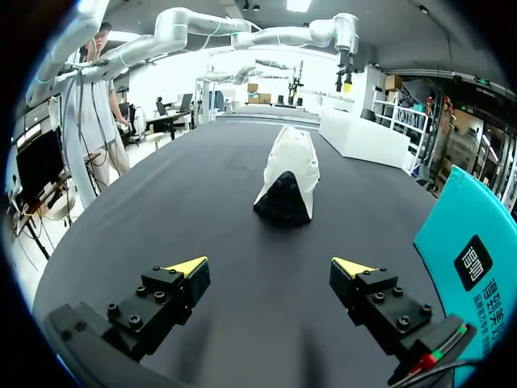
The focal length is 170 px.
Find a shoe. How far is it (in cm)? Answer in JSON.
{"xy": [288, 175], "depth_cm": 21.0}
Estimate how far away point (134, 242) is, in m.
0.18
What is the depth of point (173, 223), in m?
0.23
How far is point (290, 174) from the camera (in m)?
0.21
